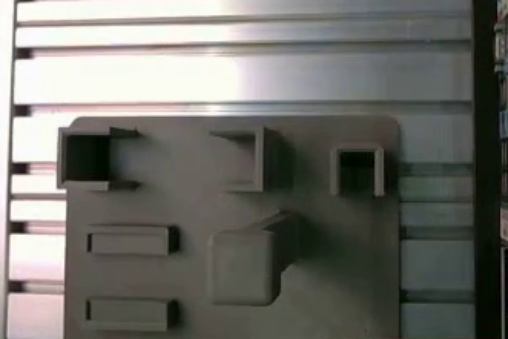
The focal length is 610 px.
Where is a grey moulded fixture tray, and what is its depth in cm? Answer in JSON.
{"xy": [234, 240], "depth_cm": 24.6}
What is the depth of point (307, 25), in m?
0.393
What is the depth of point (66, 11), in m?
0.414
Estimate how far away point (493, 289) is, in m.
0.354
